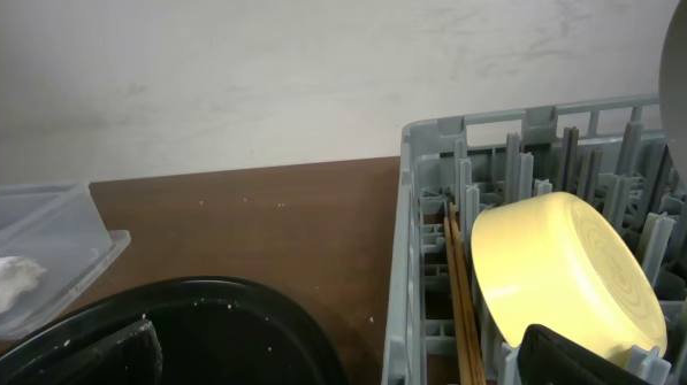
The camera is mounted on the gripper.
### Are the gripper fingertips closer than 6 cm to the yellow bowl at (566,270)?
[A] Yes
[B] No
[B] No

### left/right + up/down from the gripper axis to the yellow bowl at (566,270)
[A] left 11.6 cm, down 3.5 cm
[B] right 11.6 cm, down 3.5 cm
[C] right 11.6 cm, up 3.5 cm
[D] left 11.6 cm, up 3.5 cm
[B] right 11.6 cm, down 3.5 cm

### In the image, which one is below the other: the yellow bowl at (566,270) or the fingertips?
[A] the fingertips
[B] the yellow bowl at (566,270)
[A] the fingertips

